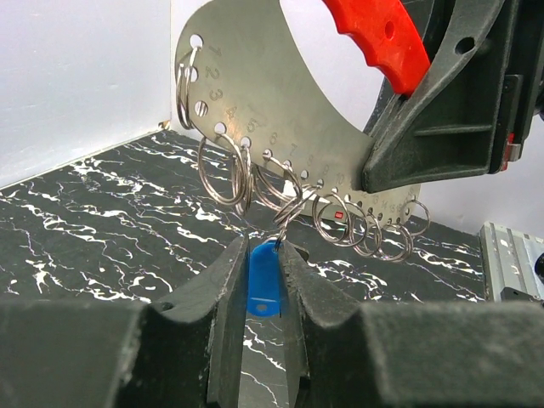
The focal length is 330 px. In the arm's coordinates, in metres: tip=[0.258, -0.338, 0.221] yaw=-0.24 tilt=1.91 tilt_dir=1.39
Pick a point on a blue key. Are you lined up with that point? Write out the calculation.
Blue key: pixel (263, 293)
Spot straight below the gripper: (261, 248)
Error right in the picture ≈ 0.004 m
Error up in the picture ≈ -0.008 m
Picture right, in the arm's axes = (cos(yaw), sin(yaw)) = (cos(-0.24), sin(-0.24)) = (0.971, -0.238)
Picture up, in the arm's axes = (-sin(yaw), cos(yaw)) = (0.238, 0.971)
Move = error right × picture right + error up × picture up = 0.004 × (0.971, -0.238) + (-0.008) × (0.238, 0.971) = (0.002, -0.009) m
New position = tip + move = (0.258, -0.338) + (0.002, -0.009) = (0.260, -0.347) m
Distance to move = √(0.002² + (-0.009)²) = 0.009 m
Lined up (within 0.02 m)? 0.009 < 0.02, so yes
